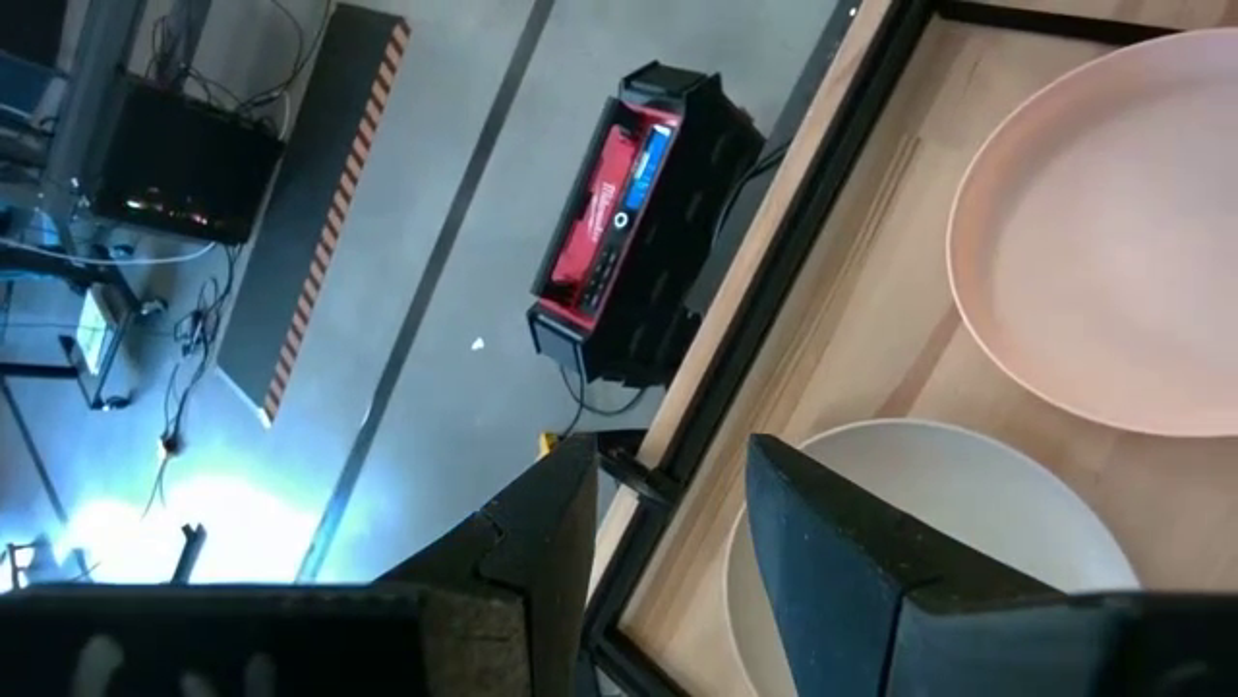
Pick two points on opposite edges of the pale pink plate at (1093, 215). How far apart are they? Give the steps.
Actual size ≈ 17.6 cm
Edge pixels: (1092, 62), (1092, 419)
Size in pixels = 419 − 62 = 357 px
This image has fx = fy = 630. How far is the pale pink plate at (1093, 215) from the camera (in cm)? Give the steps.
Depth = focal length × actual size / size in pixels = 630 × 17.6 / 357 = 31.1 cm
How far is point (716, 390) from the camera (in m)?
0.406
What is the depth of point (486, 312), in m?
1.757
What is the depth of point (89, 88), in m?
2.116
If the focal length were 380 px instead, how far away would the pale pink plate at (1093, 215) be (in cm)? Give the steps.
Depth = focal length × actual size / size in pixels = 380 × 17.6 / 357 = 18.7 cm
